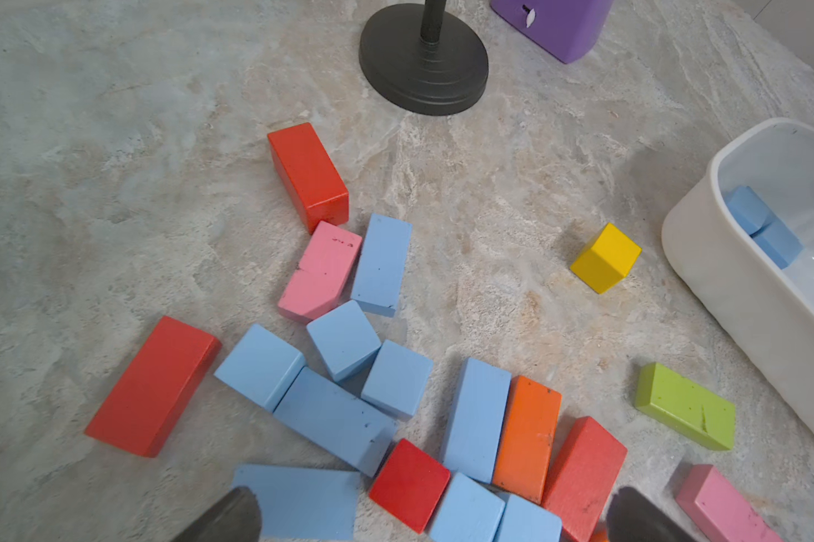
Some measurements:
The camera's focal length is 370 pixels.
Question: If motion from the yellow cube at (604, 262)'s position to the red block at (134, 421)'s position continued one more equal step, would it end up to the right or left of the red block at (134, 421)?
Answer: Left.

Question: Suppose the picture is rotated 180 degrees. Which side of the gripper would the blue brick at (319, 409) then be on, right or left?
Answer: Right.

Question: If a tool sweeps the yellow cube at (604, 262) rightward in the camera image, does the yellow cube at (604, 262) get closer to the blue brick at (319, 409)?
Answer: No.

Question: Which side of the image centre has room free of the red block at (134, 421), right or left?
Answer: Right.

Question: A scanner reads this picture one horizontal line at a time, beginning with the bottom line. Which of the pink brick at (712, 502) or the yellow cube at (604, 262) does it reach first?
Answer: The pink brick.

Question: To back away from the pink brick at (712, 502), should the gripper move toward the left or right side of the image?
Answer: Left.

